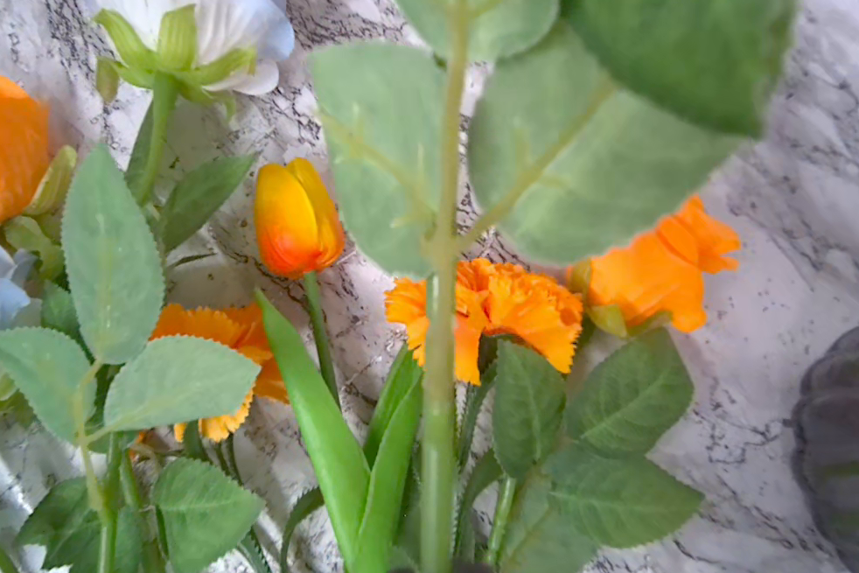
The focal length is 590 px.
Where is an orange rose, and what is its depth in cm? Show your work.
Position in the image: (643, 278)
Edges: (619, 309), (737, 237)
Size in pixels = √((737 − 619)² + (309 − 237)²) = 138 px
True size ≈ 4.6 cm
Depth = focal length × true size / size in pixels = 590 × 4.6 / 138 = 19.7 cm
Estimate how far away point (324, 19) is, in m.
0.265
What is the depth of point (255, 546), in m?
0.202
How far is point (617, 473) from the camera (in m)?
0.207
